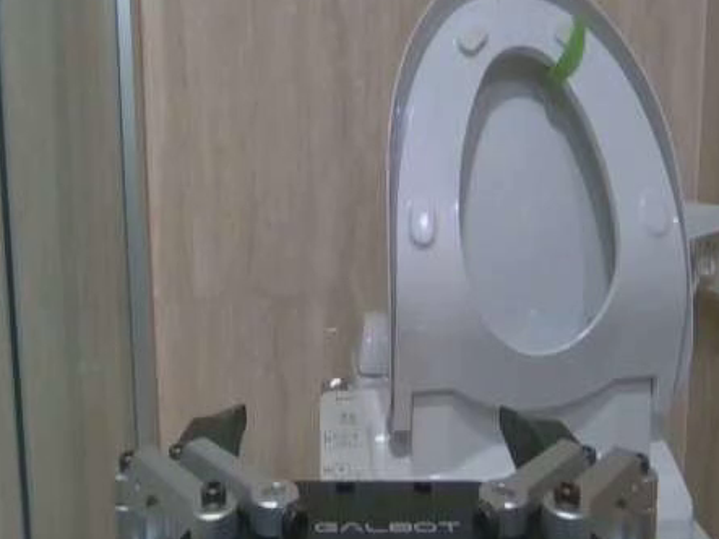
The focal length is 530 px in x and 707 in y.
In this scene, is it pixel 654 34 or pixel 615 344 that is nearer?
pixel 615 344

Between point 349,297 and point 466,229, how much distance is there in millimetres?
331

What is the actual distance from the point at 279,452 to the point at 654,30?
0.922 meters

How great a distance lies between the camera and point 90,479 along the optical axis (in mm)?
893

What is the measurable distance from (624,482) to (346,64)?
2.884 feet

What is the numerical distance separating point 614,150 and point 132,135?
784 mm

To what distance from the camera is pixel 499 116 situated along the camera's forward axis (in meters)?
0.735

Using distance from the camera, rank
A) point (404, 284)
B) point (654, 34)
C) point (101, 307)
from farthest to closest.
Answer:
point (654, 34) > point (101, 307) > point (404, 284)

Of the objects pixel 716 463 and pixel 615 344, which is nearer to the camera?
pixel 615 344

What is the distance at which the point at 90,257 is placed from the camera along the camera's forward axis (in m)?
0.880

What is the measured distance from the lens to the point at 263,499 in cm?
14.0

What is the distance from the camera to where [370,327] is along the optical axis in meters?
0.874

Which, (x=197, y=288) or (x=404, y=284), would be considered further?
(x=197, y=288)

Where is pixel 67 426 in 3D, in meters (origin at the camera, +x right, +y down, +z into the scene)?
(-0.463, 0.186, 0.828)

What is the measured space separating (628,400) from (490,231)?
0.250 metres

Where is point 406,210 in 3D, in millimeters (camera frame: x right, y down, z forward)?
(57, -54, 644)

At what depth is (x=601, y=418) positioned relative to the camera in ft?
2.355

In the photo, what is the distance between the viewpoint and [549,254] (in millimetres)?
738

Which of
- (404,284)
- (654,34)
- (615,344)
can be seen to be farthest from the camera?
(654,34)

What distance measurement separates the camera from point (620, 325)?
670 millimetres

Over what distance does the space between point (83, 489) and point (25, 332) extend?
315 mm

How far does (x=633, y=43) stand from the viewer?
983 mm

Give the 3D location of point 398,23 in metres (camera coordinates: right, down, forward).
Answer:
(0.071, -0.340, 0.963)
